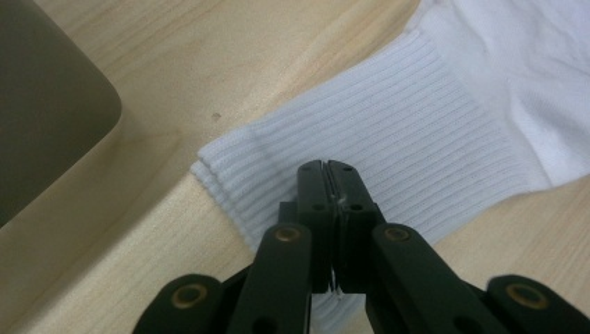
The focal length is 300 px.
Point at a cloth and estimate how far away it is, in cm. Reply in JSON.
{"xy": [454, 117], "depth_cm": 12.0}
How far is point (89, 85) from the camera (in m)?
0.085
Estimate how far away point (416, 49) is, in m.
0.128
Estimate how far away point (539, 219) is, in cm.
12.8
